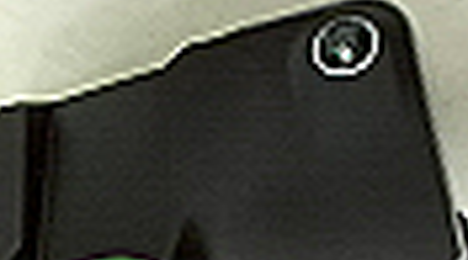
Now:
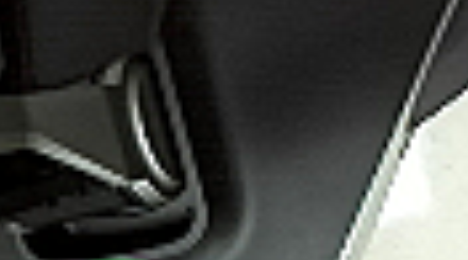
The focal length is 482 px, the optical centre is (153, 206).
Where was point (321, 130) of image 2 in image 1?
out of view
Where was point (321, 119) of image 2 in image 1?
out of view
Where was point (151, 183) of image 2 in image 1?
out of view
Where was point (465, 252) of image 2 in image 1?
out of view
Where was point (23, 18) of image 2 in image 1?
[49, 204]
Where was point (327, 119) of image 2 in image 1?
out of view
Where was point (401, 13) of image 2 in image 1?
out of view
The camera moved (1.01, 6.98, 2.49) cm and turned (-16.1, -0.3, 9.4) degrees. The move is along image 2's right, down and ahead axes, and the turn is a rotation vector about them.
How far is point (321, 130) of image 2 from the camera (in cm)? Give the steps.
In image 1: out of view, so can't triangulate
Depth ≈ 37.3 cm
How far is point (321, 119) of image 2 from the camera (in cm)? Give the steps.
In image 1: out of view, so can't triangulate
Depth ≈ 37.2 cm
